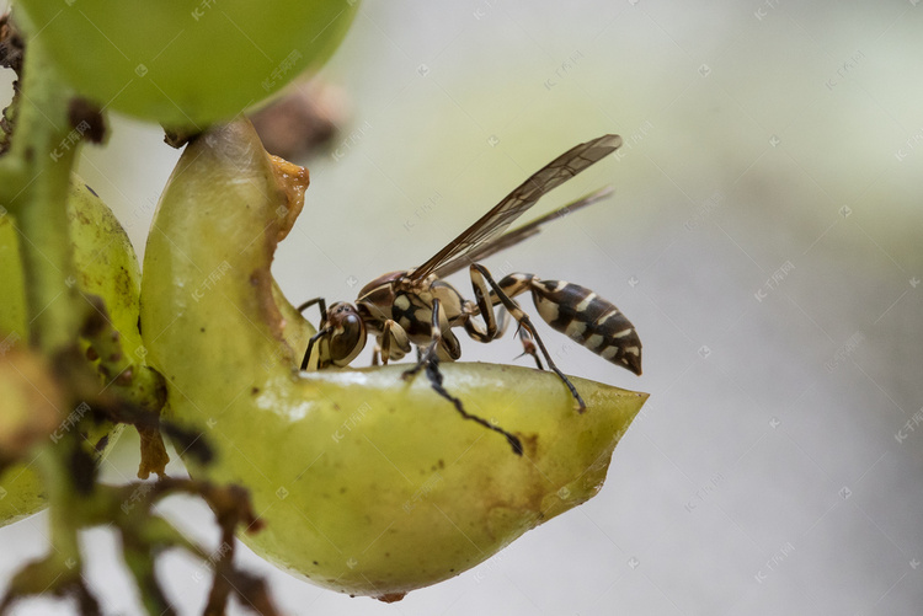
1. What's the range from the camera to the wasp? Use a full sentence.
The wasp lies at roughly 8.5 centimetres from the camera.
2. Please, the length of the wasp? Use a full sentence.
The overall length of the wasp works out to 2.0 centimetres.
